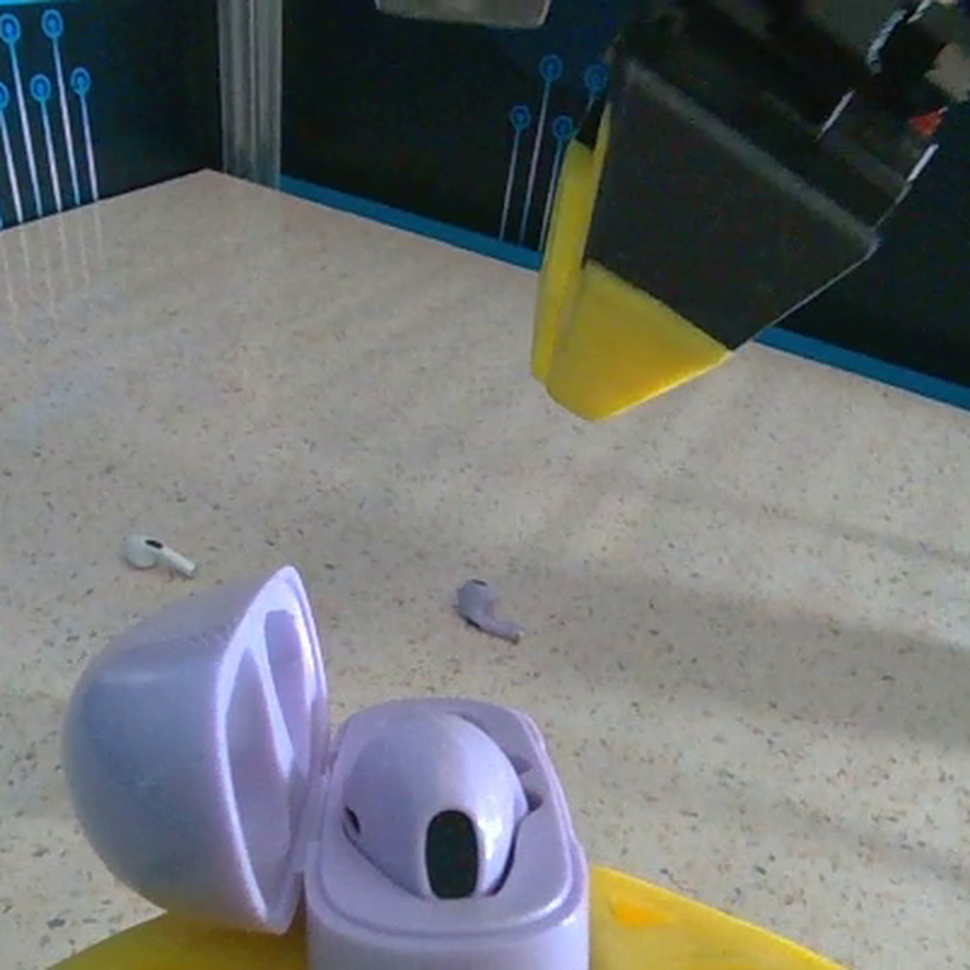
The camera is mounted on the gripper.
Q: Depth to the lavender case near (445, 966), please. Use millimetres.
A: 57
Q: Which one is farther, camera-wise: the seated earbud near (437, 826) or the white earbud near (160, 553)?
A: white earbud
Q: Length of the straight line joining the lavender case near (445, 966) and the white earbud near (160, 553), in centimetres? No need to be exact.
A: 36
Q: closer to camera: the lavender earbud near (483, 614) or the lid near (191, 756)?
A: lid
